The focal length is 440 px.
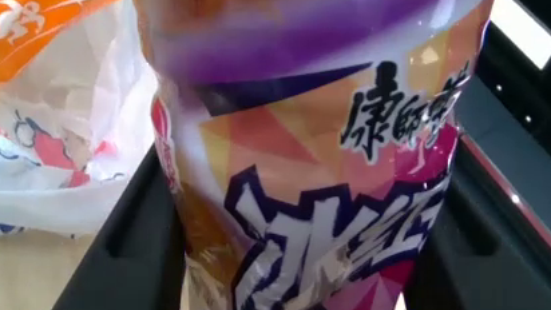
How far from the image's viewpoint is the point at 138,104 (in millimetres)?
368

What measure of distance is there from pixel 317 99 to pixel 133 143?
311mm

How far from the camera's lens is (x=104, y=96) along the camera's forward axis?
14.46 inches

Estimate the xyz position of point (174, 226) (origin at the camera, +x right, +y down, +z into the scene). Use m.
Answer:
(-0.021, 0.015, 0.089)

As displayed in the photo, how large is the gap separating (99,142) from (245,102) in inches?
12.68

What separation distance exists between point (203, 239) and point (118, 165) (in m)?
0.269

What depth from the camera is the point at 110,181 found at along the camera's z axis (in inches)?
10.76

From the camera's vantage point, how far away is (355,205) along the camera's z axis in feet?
0.239

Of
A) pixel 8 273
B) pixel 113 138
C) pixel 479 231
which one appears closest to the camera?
pixel 479 231

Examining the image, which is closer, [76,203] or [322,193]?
[322,193]

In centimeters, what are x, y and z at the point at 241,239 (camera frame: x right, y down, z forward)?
(-0.6, 1.5, 7.8)

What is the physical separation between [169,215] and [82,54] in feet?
1.039

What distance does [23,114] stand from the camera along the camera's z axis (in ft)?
1.069

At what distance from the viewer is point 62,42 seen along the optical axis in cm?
34.3

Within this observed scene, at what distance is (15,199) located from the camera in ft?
0.675

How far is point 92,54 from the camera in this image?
358 mm

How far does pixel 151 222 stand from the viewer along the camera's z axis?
0.088m

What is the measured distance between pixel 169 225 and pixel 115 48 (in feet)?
1.034

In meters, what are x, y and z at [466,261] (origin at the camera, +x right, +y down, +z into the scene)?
(0.034, 0.019, 0.081)

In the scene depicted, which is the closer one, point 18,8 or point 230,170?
point 230,170

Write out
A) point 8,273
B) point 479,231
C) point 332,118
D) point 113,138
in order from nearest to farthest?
point 332,118 → point 479,231 → point 8,273 → point 113,138

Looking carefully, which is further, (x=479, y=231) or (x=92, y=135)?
(x=92, y=135)

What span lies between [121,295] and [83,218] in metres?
0.205
